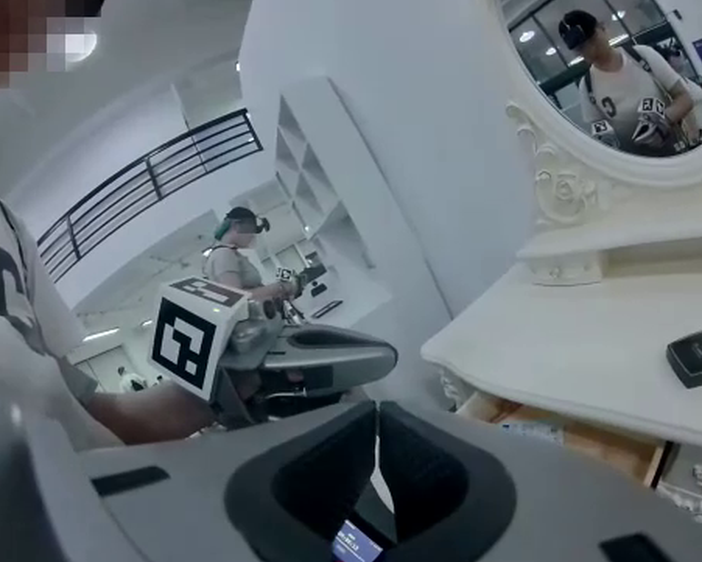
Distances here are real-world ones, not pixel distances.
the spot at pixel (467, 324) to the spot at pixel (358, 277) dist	124.2 centimeters.
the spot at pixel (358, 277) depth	172.1 centimeters.
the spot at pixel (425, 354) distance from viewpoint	50.2 centimeters.
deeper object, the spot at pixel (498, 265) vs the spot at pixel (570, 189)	The spot at pixel (498, 265).
